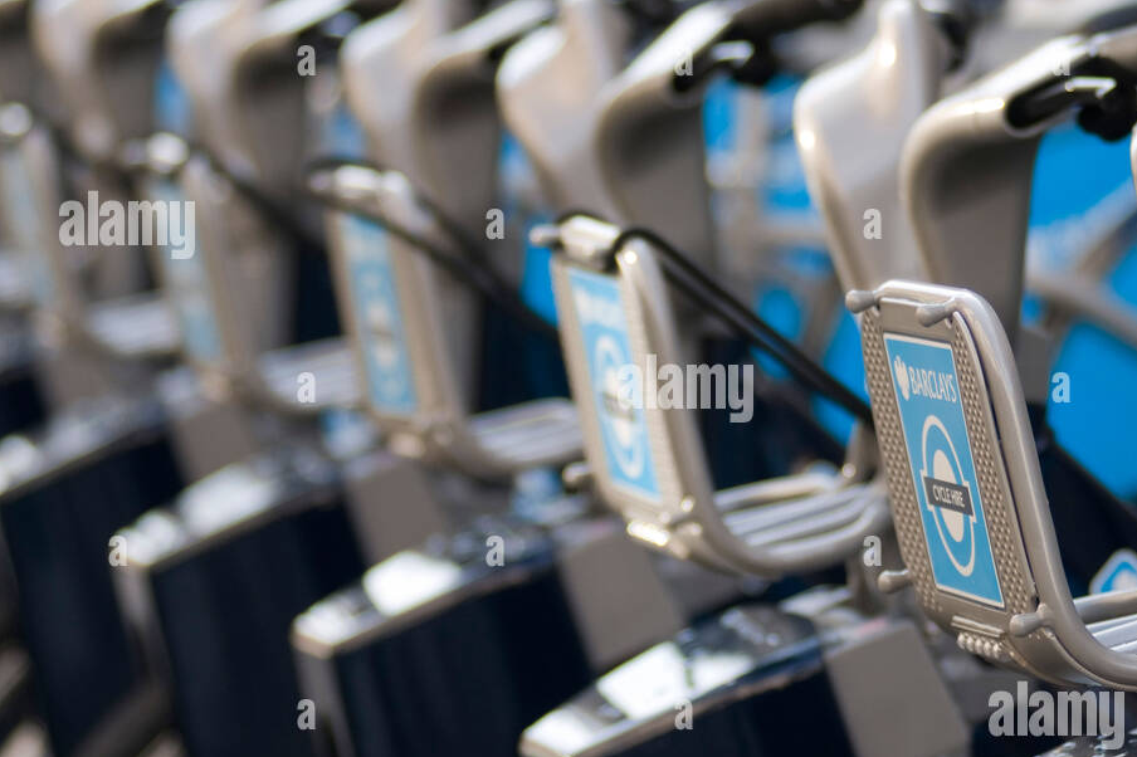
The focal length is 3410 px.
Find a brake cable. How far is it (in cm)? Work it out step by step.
Position in the image: (746, 322)
Edge pixels: (566, 214), (870, 420)
Size in pixels = sqrt((870 - 566)**2 + (420 - 214)**2) = 367 px
Physical size ~ 27.1 cm
Depth = focal length * physical size / size in pixels = 3410 * 27.1 / 367 = 251.8 cm
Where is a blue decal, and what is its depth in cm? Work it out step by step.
Position in the image: (945, 469)
Edge pixels: (912, 338), (974, 600)
Size in pixels = sqrt((974 - 912)**2 + (600 - 338)**2) = 269 px
Physical size ~ 16.5 cm
Depth = focal length * physical size / size in pixels = 3410 * 16.5 / 269 = 209.2 cm
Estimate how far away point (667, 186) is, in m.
2.663
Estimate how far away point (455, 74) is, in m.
3.008
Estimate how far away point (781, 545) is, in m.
2.501
